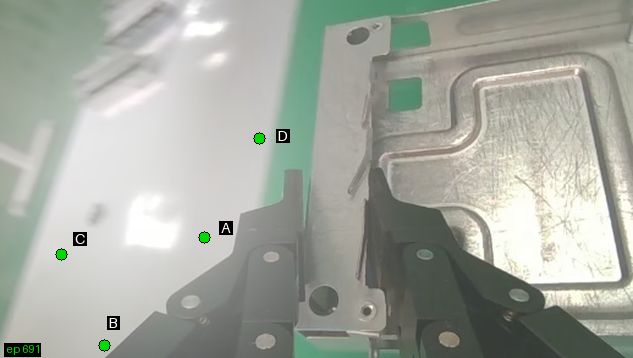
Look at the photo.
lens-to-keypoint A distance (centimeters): 50
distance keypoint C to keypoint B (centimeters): 17
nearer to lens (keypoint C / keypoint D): keypoint D
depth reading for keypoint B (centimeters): 51
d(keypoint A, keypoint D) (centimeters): 11
